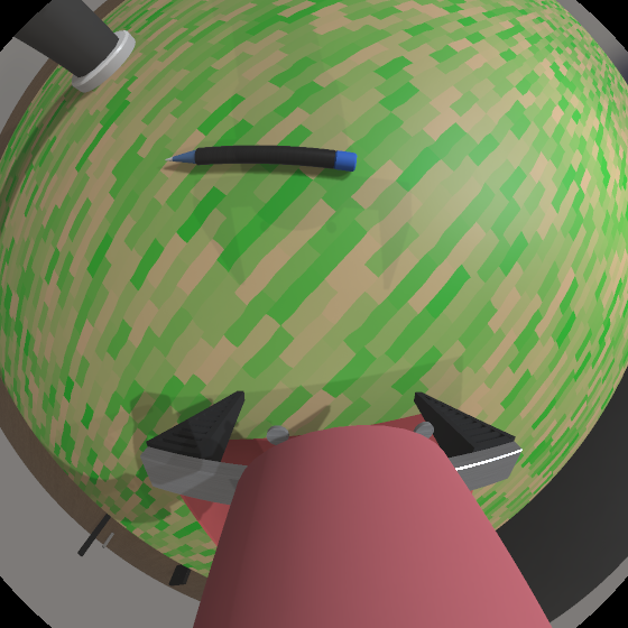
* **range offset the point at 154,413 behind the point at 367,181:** 3.0cm
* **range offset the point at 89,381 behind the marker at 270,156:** 4.0cm
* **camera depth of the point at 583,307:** 16.2cm
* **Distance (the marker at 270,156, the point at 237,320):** 11.0cm
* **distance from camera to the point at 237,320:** 16.6cm
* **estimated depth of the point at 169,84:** 13.2cm
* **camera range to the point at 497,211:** 15.1cm
